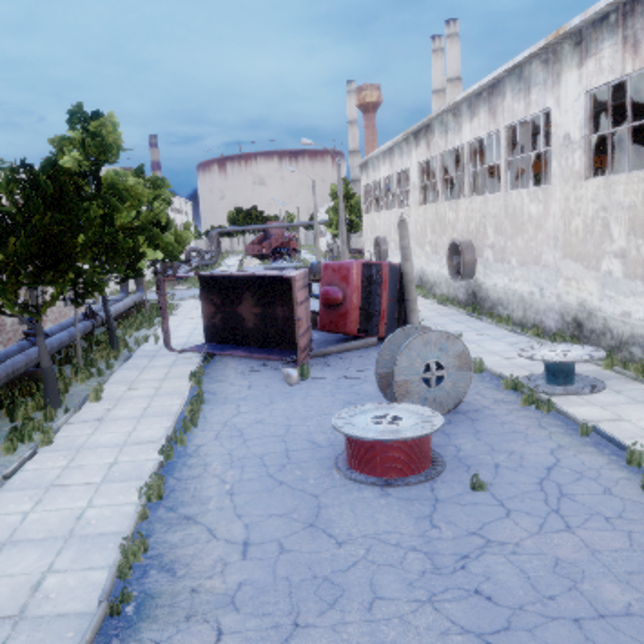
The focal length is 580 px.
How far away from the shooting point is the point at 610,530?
8.82 m

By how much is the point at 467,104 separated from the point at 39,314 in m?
21.4

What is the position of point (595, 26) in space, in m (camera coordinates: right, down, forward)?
(7.82, -8.57, 17.49)

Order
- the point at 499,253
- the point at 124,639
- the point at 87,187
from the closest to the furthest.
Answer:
the point at 124,639
the point at 87,187
the point at 499,253

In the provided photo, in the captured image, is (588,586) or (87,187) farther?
(87,187)

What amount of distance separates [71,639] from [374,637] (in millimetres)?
3560

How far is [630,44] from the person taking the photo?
52.9 ft

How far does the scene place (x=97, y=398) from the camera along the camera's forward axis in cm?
1661

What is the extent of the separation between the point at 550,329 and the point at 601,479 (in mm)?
12058

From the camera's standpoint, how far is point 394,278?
22.7 meters

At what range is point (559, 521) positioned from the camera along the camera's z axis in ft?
29.9

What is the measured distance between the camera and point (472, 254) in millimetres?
28081

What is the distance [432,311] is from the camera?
29.7m

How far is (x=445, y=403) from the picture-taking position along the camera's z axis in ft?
45.8

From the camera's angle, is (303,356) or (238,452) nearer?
(238,452)

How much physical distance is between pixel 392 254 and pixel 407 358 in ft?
104

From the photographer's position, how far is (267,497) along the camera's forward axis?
1017 cm

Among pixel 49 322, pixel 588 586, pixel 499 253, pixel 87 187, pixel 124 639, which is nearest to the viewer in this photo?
pixel 124 639

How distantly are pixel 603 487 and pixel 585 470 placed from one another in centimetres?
65

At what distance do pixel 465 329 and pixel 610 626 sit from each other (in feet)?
59.3

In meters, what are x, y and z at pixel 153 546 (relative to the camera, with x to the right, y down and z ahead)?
(-2.60, 3.42, 8.69)

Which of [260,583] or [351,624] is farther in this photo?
[260,583]

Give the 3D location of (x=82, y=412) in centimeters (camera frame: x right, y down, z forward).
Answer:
(-670, 251, 1559)
